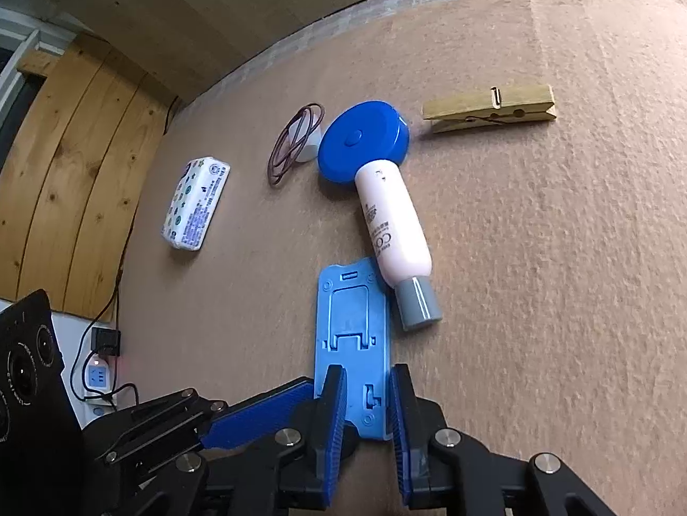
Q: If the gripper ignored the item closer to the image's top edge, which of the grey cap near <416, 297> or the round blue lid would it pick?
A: The grey cap.
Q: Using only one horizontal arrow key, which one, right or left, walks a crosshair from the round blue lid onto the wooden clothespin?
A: Right.
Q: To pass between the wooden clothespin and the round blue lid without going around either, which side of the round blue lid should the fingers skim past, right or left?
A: Right.
